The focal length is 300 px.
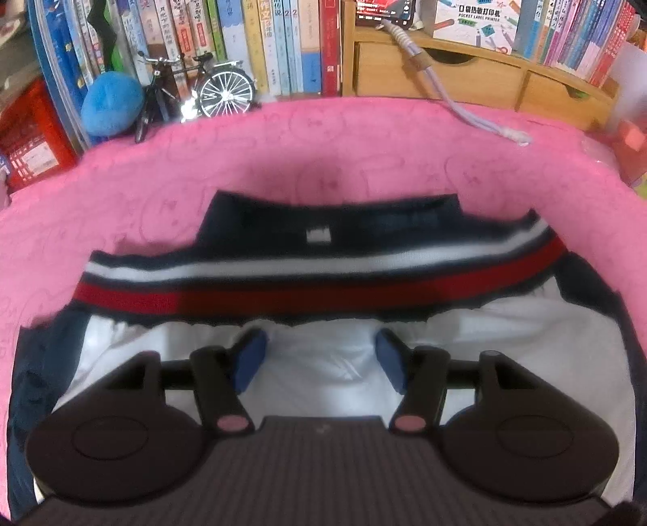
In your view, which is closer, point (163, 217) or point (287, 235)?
point (287, 235)

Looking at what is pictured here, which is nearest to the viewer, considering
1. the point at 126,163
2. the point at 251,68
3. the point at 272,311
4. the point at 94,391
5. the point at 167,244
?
the point at 94,391

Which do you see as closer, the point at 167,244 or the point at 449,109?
the point at 167,244

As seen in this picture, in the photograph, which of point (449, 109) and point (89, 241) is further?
point (449, 109)

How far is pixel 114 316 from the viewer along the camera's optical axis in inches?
5.89

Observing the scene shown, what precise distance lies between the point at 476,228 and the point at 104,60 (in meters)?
0.398

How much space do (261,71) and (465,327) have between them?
34.9 centimetres

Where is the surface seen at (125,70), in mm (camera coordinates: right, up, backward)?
(-226, 218, -237)

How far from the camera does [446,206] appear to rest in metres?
0.175

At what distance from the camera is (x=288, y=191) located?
0.763 feet

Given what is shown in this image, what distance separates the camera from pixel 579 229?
0.706 feet

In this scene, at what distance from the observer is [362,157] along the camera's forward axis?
0.836 feet

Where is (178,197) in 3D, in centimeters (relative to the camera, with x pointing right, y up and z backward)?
(-12.3, 5.5, -23.3)

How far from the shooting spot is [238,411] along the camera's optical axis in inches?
2.46

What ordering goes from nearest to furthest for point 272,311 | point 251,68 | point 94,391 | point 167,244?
point 94,391, point 272,311, point 167,244, point 251,68

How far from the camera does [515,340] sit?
122mm

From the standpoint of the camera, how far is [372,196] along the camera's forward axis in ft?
0.753

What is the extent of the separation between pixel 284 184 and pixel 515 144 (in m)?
0.270

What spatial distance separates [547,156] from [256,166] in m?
0.332

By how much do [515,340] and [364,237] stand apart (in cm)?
9.9

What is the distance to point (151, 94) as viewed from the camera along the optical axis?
0.263 meters

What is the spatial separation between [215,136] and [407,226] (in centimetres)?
22.2

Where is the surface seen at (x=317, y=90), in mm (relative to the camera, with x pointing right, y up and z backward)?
(-7, 207, -324)
